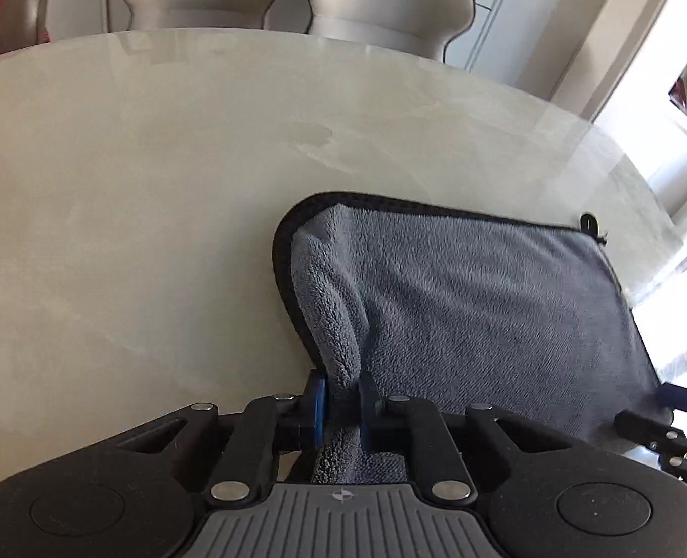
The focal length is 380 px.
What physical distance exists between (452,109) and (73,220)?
377 mm

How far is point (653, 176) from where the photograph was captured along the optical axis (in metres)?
1.401

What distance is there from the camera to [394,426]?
94mm

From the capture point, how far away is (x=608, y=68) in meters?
0.904

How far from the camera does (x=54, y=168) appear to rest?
0.707ft

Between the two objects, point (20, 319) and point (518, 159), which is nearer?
point (20, 319)

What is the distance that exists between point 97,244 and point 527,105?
548mm

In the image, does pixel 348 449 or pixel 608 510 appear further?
pixel 348 449

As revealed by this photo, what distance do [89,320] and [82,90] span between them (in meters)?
0.272

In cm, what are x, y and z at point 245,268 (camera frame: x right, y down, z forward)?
(-5.4, -0.6, 20.4)

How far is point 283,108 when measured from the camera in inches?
11.88

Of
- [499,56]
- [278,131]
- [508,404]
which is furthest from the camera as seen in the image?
[499,56]

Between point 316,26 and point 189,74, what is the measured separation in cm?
71.9

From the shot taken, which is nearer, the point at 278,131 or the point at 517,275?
the point at 517,275

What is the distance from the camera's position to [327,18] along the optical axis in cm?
83.2

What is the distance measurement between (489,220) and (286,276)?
0.155 m

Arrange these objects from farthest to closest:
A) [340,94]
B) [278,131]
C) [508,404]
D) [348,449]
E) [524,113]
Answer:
1. [524,113]
2. [340,94]
3. [278,131]
4. [508,404]
5. [348,449]

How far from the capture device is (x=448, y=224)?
24.3 cm

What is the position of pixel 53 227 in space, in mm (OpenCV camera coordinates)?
(-188, -36, 189)

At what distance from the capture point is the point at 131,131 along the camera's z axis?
0.822 ft

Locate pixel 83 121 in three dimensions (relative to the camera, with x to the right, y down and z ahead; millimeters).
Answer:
(-225, -139, 249)

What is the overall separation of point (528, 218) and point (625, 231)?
17.2 cm

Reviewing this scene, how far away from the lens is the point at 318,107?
315 mm
